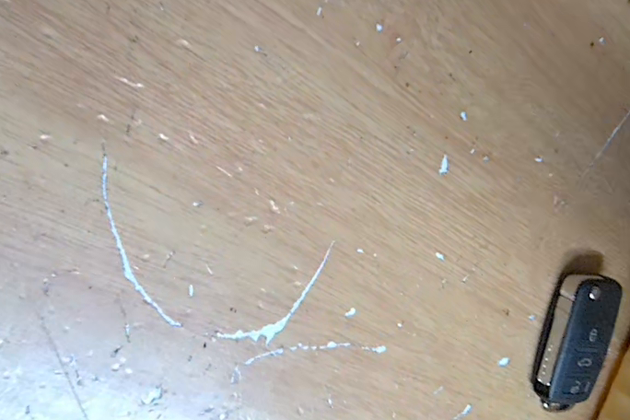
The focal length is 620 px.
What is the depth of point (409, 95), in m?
0.250
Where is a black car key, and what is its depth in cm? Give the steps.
Pixel: (589, 296)
Edges: (556, 410), (593, 274)
Span in pixels = sqrt((593 - 556)**2 + (410 - 274)**2) = 141 px
Real span ~ 6.8 cm
Depth = focal length * real span / span in pixels = 620 * 6.8 / 141 = 29.9 cm
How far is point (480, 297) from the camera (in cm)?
29.4
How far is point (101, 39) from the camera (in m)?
0.198
